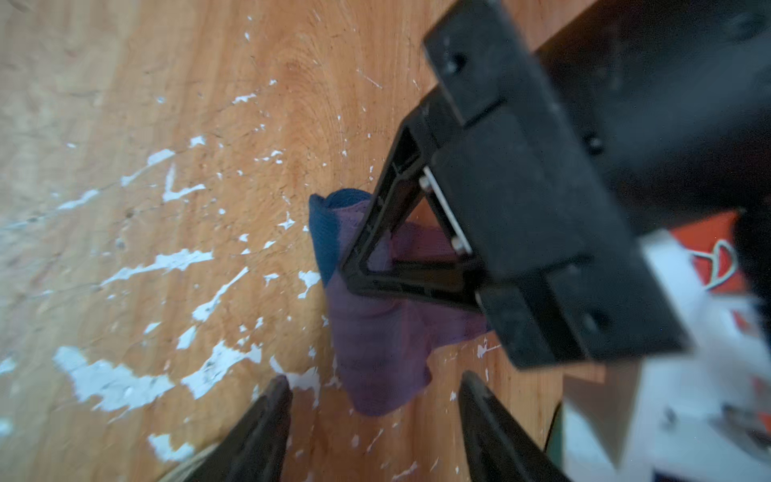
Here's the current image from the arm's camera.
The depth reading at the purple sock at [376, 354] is one hundred thirty-one millimetres.
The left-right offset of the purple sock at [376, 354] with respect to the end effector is one millimetre right.
